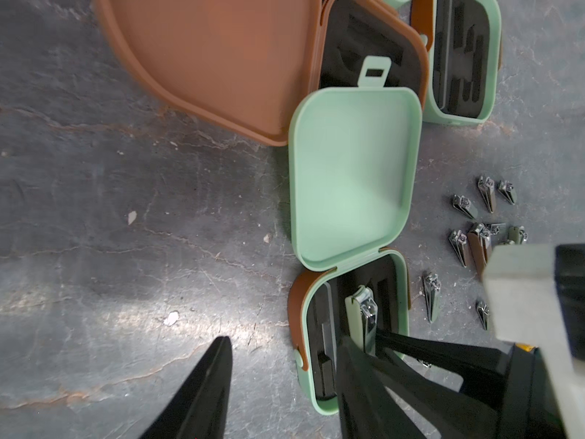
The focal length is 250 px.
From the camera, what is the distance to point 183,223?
13.8 cm

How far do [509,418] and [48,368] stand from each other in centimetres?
22.4

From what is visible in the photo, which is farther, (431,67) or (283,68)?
(431,67)

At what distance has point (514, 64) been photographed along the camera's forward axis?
0.302 m

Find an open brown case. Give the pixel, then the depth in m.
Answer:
[216, 64], 0.110 m

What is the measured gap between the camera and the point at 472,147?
27.8 centimetres

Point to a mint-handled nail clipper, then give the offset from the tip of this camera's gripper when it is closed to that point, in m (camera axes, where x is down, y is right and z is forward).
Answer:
(364,311), offset (0.012, 0.055, 0.081)

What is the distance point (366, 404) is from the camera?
6.6 centimetres

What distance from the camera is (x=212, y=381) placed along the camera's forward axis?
0.077 metres

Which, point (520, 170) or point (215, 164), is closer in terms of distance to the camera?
point (215, 164)

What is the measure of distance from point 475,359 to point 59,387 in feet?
0.743

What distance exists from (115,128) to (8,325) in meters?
0.097

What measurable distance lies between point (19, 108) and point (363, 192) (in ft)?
0.609

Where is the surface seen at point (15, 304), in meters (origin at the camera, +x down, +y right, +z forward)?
(0.036, -0.126, 0.106)

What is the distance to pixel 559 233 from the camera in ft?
1.454

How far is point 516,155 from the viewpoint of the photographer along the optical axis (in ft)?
1.089

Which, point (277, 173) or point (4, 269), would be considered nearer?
point (4, 269)

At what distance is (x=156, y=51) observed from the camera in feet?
0.307

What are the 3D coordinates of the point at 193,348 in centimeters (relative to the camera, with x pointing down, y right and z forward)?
(7.4, -6.1, 15.0)
